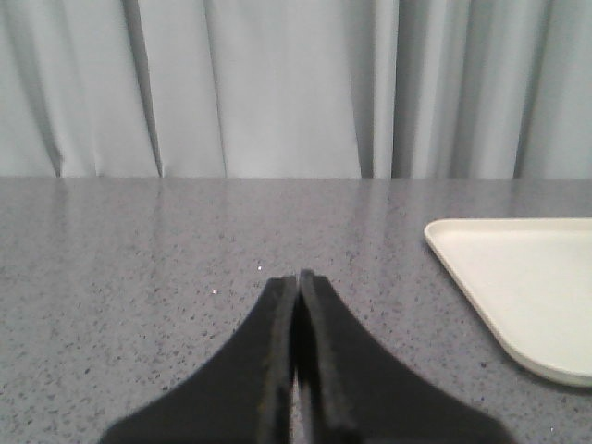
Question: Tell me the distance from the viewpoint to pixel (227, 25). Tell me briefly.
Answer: 57.8 cm.

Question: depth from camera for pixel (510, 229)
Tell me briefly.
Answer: Close to 43.5 cm.

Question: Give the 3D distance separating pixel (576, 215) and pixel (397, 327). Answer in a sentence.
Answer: It comes to 31.4 cm.

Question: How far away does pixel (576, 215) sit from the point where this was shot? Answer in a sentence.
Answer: I'd estimate 49.0 cm.

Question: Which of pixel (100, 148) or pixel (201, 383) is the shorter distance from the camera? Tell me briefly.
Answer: Should be pixel (201, 383).

